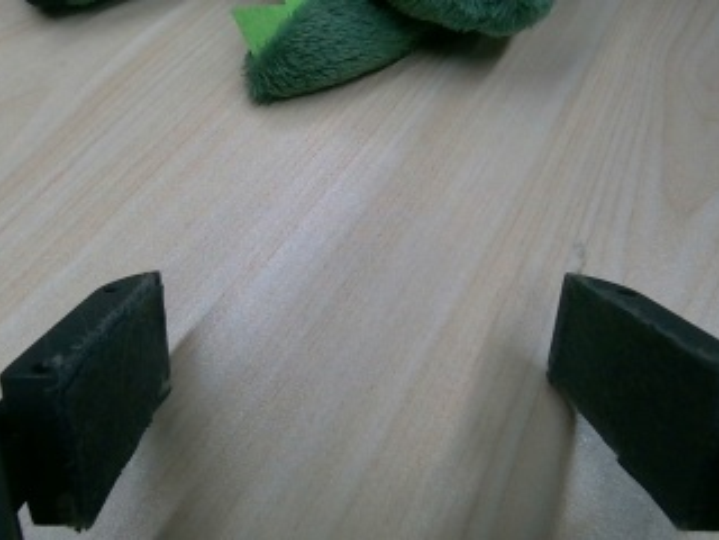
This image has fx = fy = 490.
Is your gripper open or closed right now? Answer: Your gripper is open, with its fingers wide apart.
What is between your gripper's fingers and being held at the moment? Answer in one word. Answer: Nothing
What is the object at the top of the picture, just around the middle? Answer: It is a fuzzy green item that looks like part of a plush toy.
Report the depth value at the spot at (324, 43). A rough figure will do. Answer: ~13 centimetres
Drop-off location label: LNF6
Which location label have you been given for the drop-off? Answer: Label LNF6
